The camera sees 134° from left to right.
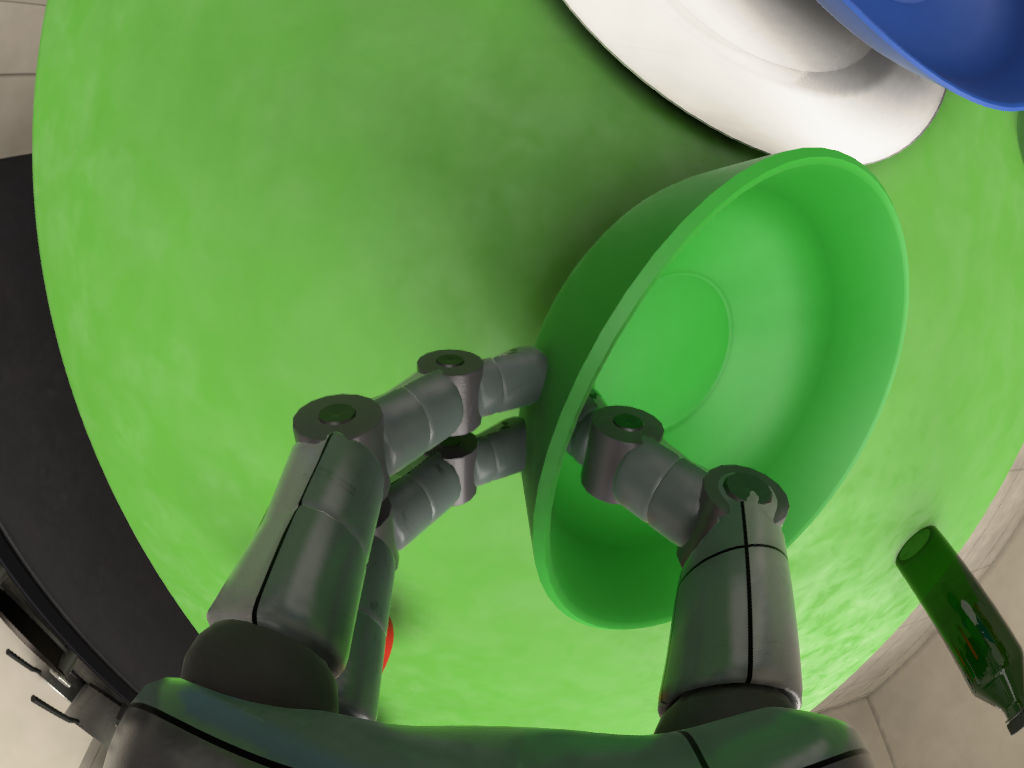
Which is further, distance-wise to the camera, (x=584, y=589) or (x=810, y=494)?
(x=810, y=494)

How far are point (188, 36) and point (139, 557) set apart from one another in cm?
125.2

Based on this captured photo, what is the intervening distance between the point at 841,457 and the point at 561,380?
19.1 centimetres

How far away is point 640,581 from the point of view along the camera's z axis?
0.594 feet

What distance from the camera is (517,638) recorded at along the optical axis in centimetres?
34.4

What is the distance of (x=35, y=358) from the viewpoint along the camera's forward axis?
1.671ft

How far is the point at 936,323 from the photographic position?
201mm

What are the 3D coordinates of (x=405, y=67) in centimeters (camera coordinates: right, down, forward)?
(-4.9, -14.7, 16.3)

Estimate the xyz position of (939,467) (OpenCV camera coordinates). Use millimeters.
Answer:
(382, 75, 255)

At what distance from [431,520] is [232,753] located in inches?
3.17

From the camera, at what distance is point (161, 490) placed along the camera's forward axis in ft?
0.957

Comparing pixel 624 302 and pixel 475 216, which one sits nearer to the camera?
pixel 624 302

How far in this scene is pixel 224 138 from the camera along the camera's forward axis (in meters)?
0.175

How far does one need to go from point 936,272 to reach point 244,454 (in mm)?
488

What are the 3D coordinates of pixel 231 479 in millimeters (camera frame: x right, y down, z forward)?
(-210, 71, 277)

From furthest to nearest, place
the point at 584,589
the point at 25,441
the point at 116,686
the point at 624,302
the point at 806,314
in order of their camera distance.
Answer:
the point at 116,686 > the point at 25,441 > the point at 806,314 > the point at 584,589 > the point at 624,302

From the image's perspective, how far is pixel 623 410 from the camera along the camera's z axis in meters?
0.109

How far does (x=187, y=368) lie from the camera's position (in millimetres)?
237

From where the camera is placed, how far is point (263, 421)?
0.252 meters

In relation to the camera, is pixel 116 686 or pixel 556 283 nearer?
pixel 556 283

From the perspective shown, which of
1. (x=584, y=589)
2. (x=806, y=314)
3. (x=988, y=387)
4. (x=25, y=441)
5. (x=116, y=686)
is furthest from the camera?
(x=116, y=686)

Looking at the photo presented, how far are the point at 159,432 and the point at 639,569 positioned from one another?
0.345 metres

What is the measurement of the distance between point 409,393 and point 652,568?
0.160m
